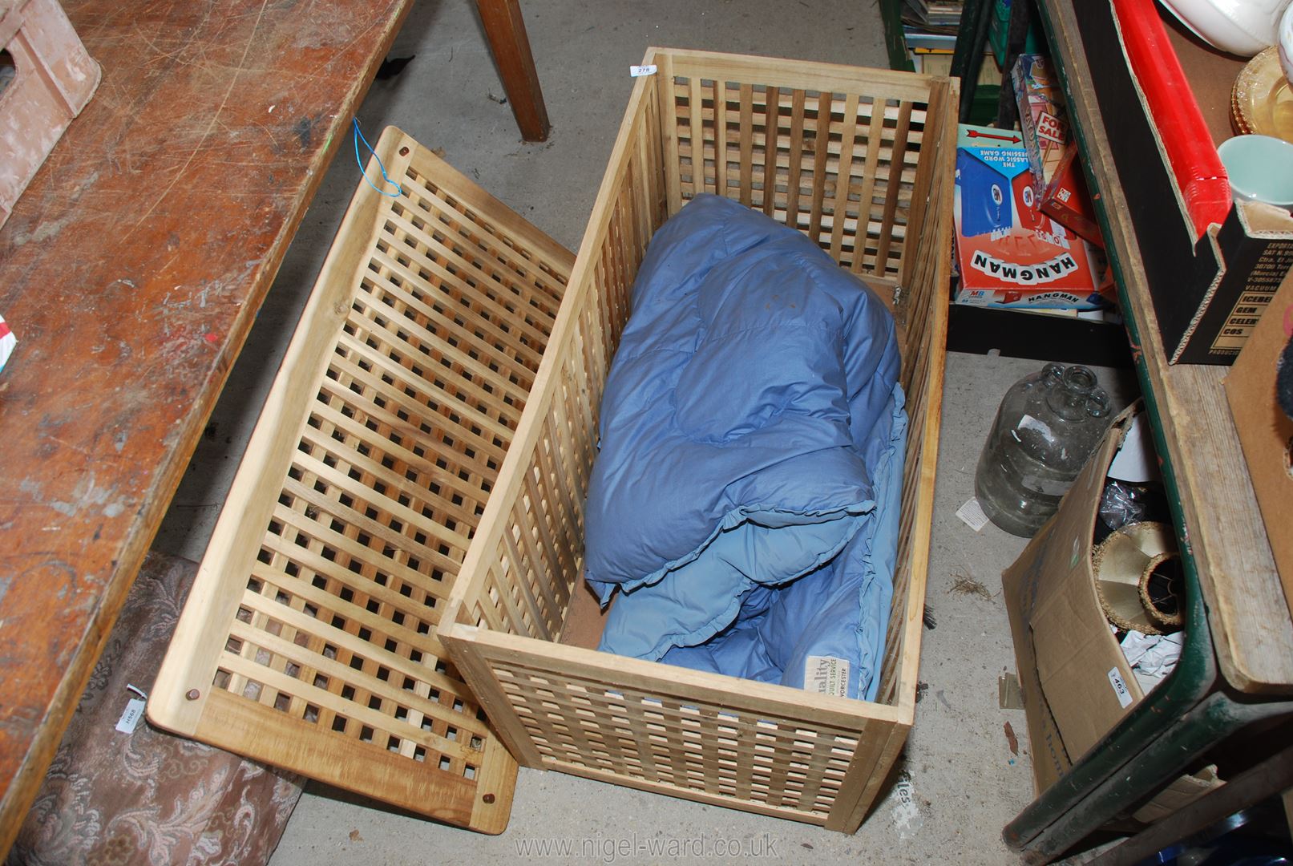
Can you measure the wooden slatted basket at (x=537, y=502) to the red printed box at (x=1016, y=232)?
0.80 m
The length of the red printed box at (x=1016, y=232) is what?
0.28 m
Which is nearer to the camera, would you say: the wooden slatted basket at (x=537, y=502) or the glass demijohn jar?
the wooden slatted basket
